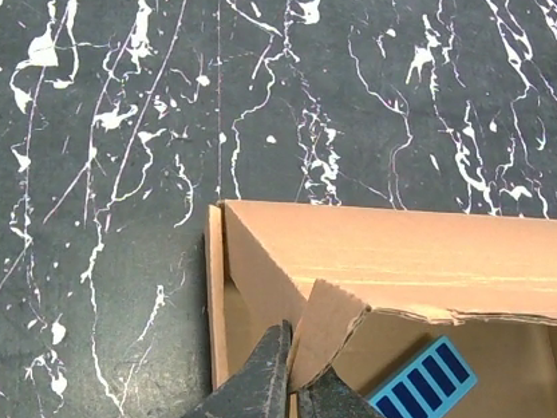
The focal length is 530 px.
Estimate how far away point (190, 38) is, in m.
0.291
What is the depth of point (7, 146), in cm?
24.1
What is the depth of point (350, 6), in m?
0.337
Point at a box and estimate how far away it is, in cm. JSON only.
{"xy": [489, 263], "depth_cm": 17.3}
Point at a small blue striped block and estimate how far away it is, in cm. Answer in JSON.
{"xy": [418, 397], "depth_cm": 24.8}
